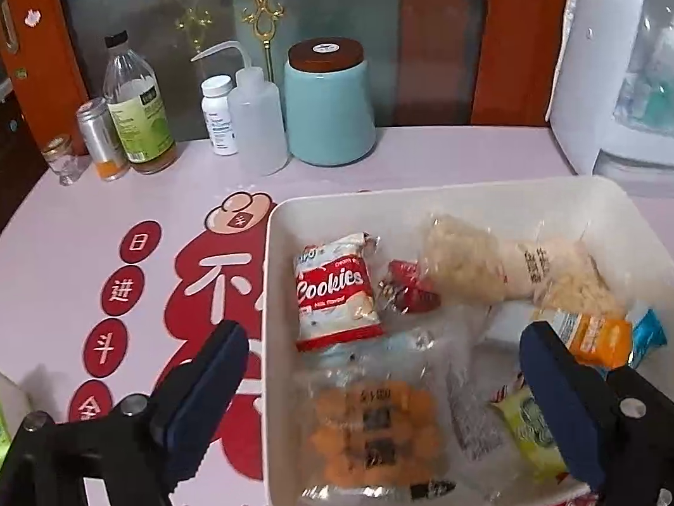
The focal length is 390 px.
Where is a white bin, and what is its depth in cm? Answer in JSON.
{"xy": [591, 208], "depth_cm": 34.5}
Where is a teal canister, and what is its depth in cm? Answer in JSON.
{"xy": [327, 94], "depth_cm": 40.4}
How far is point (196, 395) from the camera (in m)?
0.079
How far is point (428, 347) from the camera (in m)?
0.253
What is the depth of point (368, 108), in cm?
45.3
